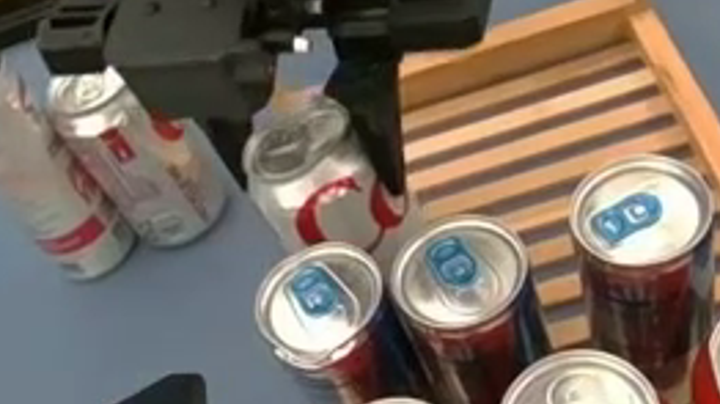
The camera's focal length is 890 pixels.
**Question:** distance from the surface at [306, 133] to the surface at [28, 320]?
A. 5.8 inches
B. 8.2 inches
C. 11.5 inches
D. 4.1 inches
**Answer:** C

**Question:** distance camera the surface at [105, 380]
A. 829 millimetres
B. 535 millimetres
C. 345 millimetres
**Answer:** B

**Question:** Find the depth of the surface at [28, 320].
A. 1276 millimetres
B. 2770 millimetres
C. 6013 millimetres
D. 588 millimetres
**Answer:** D

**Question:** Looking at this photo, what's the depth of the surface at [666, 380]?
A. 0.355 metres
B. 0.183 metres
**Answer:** A

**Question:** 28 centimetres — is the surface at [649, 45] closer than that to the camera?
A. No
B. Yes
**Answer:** A

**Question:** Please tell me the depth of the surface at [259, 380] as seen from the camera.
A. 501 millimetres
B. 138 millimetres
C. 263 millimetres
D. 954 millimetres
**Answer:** A

